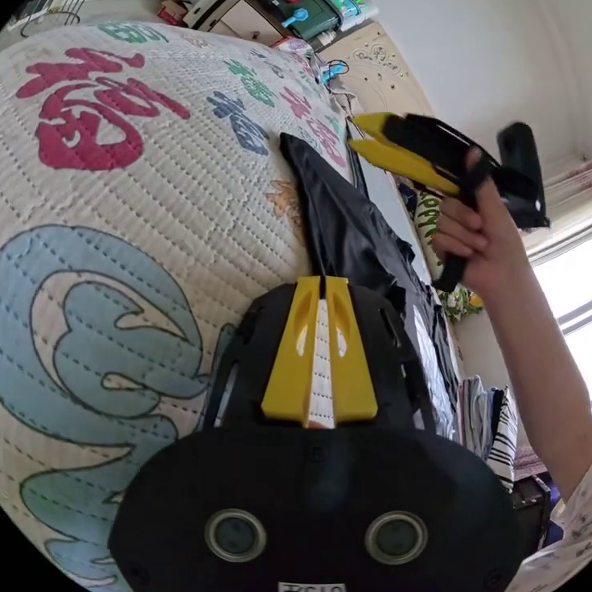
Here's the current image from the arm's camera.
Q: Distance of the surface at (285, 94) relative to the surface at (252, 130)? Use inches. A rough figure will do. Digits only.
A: 13
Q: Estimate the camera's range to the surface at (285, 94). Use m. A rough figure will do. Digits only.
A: 0.43
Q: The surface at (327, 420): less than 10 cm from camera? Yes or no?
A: No.
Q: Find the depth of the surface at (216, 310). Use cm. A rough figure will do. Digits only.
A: 15
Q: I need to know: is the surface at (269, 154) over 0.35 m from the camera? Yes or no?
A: No.
